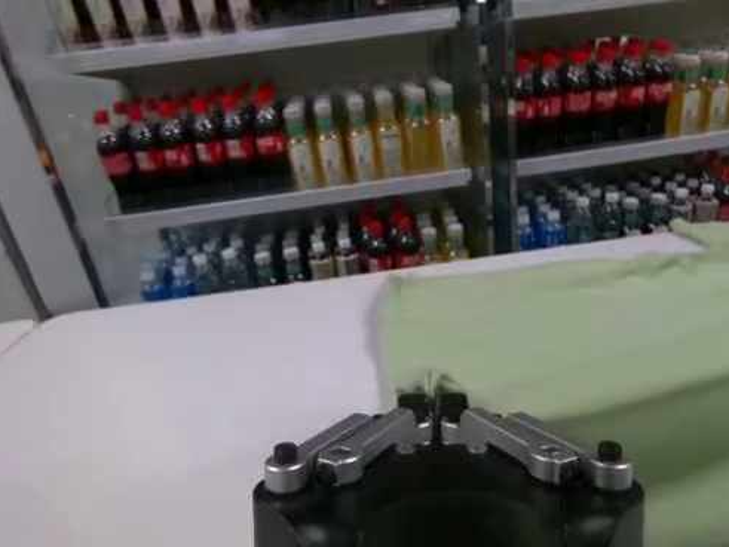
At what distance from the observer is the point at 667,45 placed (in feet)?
3.747

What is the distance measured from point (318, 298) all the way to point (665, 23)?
4.979ft

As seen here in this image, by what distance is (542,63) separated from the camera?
1.160 metres

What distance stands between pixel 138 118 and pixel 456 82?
757mm

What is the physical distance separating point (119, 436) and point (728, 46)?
159.3 centimetres

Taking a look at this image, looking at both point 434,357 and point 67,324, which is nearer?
point 434,357

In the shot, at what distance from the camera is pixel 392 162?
3.952 ft

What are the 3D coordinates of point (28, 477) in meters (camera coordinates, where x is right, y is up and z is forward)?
(-0.219, -0.134, 0.334)

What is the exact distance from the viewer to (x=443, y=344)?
39.2cm

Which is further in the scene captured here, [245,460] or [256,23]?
[256,23]

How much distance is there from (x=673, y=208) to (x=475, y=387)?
120.6 cm

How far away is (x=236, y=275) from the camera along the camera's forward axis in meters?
1.290

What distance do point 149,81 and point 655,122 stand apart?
1.371 m

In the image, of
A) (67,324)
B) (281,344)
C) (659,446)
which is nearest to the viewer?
(659,446)

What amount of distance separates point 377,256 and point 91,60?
77.3 centimetres

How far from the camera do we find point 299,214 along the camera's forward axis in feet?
4.832

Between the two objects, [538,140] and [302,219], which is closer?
[538,140]

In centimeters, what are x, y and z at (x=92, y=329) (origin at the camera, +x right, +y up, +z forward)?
(-26.7, -5.5, 50.1)

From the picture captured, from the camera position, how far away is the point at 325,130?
1.179m

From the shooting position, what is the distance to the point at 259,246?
4.392 feet

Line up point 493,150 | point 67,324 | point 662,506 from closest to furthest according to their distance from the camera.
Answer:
point 662,506, point 67,324, point 493,150

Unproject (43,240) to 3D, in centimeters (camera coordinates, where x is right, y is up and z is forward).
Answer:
(-118.8, 12.3, 190.3)

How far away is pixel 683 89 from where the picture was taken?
45.82 inches
